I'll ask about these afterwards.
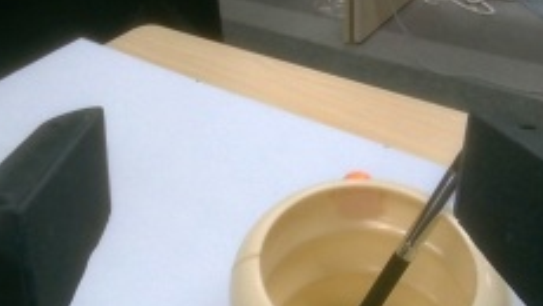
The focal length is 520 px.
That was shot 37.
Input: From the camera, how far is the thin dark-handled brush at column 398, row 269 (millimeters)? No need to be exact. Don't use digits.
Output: Two hundred thirteen millimetres.
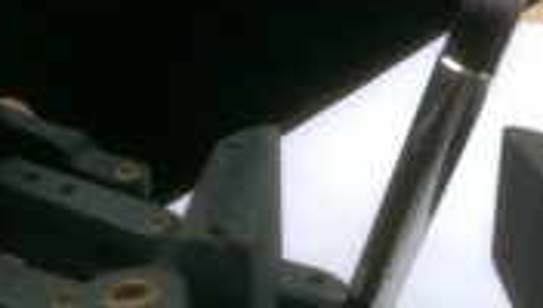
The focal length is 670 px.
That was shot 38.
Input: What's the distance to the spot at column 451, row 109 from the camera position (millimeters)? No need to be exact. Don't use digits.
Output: Eighty-three millimetres.
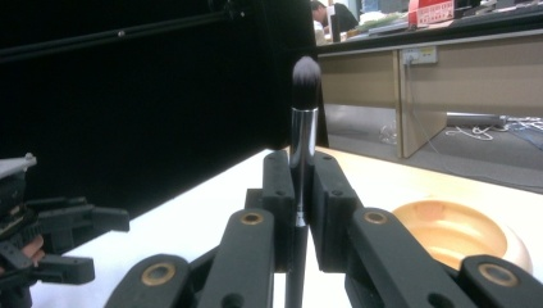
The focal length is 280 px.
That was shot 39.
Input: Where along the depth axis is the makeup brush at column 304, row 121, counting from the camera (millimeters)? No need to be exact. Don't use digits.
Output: Eighty-three millimetres.
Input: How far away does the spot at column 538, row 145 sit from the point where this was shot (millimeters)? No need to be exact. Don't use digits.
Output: One thousand four hundred seventy-four millimetres.
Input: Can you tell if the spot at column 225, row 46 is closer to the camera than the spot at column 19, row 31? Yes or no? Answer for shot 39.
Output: No.
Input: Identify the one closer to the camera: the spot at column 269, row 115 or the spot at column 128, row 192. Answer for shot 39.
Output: The spot at column 128, row 192.
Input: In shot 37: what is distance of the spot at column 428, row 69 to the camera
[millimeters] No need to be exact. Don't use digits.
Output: One thousand five hundred eighty-five millimetres.
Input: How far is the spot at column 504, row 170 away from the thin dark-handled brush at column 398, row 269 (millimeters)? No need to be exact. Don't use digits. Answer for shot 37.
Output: One hundred twenty-nine millimetres.
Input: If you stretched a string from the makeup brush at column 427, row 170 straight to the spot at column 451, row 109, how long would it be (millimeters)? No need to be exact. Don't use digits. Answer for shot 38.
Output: Ten millimetres.
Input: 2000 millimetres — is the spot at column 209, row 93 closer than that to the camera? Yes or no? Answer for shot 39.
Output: Yes.
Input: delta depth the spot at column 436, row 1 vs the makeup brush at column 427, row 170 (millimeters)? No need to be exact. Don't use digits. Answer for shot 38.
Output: One thousand two hundred ninety-six millimetres.
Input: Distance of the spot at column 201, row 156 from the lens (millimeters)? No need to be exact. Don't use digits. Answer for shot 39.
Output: One thousand three hundred five millimetres.
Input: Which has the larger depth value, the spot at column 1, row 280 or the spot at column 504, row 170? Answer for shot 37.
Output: The spot at column 504, row 170.
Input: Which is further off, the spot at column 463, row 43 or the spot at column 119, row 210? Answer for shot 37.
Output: The spot at column 463, row 43.
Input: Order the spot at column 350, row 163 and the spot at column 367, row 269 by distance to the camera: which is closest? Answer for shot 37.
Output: The spot at column 367, row 269.
